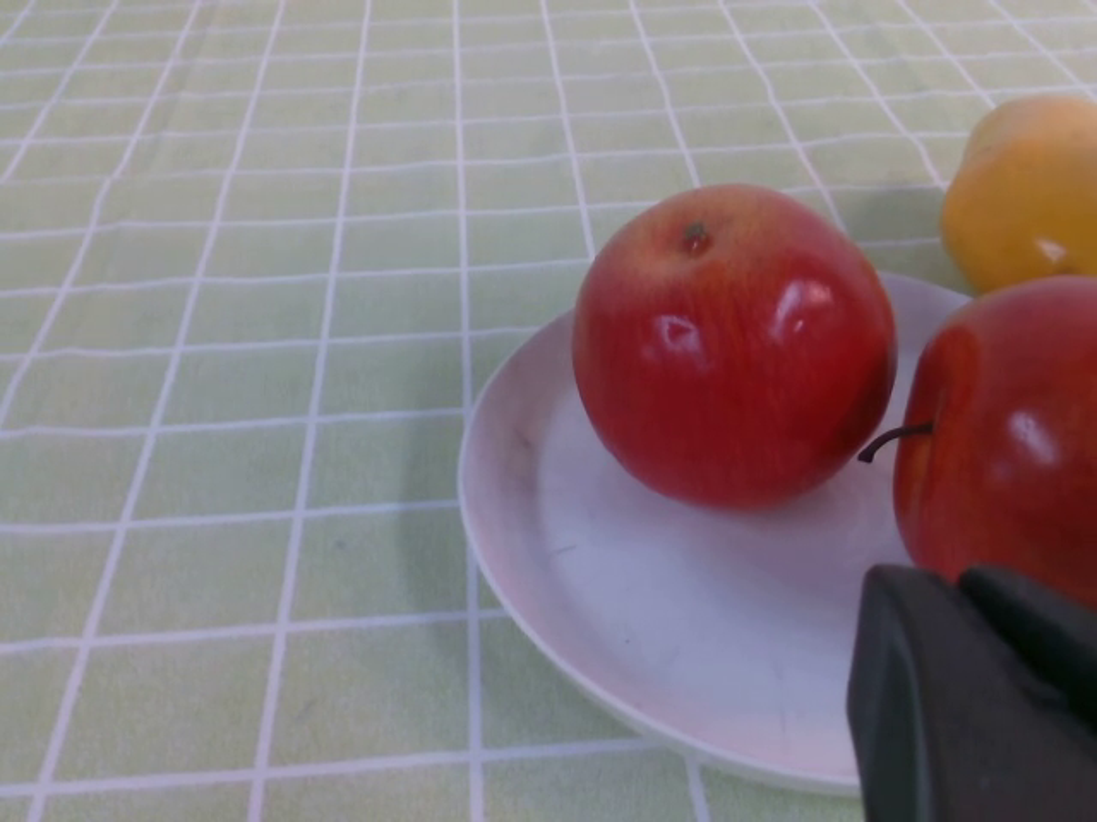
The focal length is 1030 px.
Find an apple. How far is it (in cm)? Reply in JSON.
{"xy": [732, 338], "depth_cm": 22.7}
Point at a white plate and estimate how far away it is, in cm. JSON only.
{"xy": [707, 624], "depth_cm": 25.4}
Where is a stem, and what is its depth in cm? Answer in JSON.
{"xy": [885, 437], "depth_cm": 24.8}
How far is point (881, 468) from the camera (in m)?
0.29
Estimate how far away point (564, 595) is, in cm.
26.1
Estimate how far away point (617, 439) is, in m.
0.25
